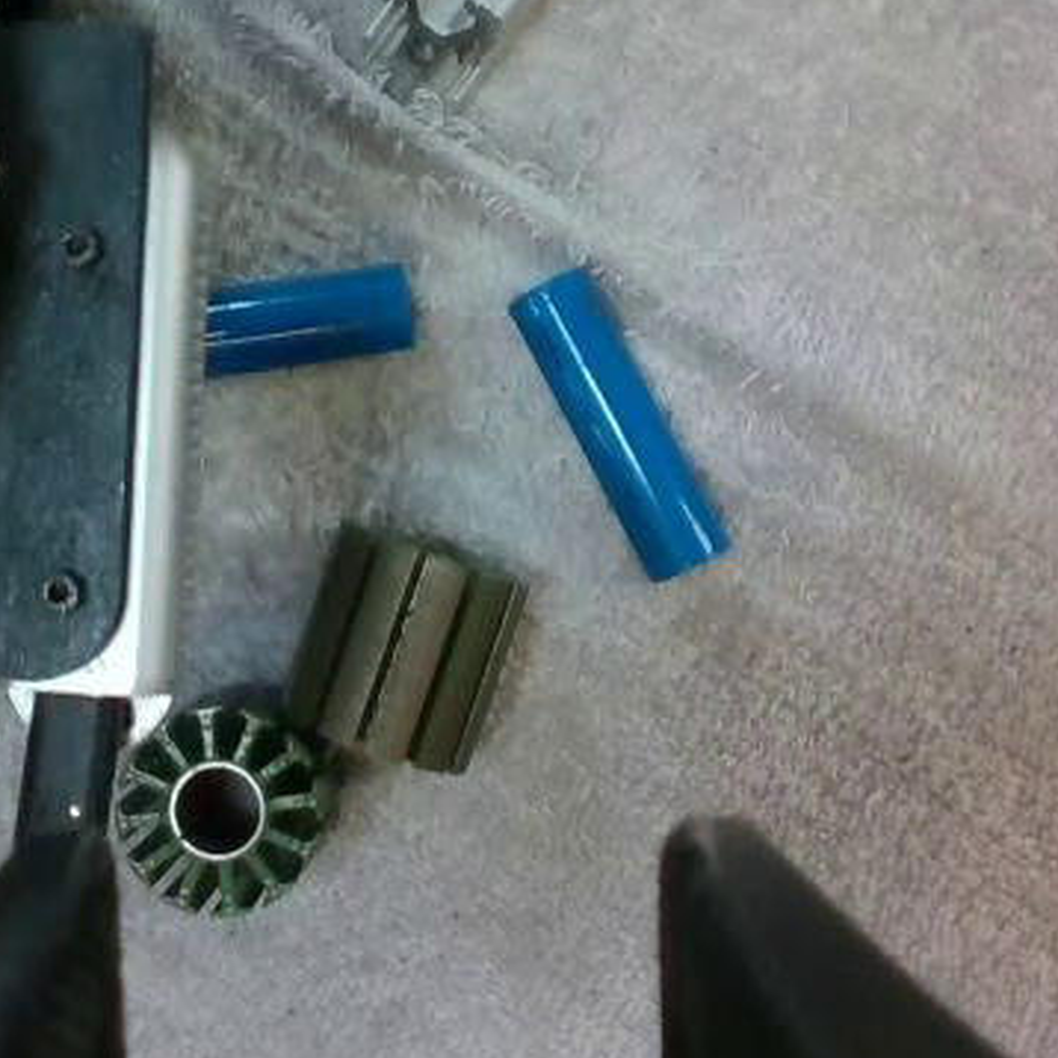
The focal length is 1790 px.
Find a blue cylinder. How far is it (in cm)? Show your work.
Position in the image: (568, 320)
Edge pixels: (547, 285), (697, 567)
Apparent size = √((697 − 547)² + (567 − 285)²) = 319 px
True size ≈ 6.3 cm
Depth = focal length × true size ÷ apparent size = 1790 × 6.3 ÷ 319 = 35.4 cm
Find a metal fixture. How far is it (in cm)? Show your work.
Position in the image: (226, 796)
Edge pixels: (172, 902), (265, 717)
Apparent size = √((265 − 172)² + (902 − 717)²) = 207 px
True size ≈ 4.0 cm
Depth = focal length × true size ÷ apparent size = 1790 × 4.0 ÷ 207 = 34.6 cm
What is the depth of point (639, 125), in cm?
37.4
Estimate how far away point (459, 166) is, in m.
0.376
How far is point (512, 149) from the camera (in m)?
0.377
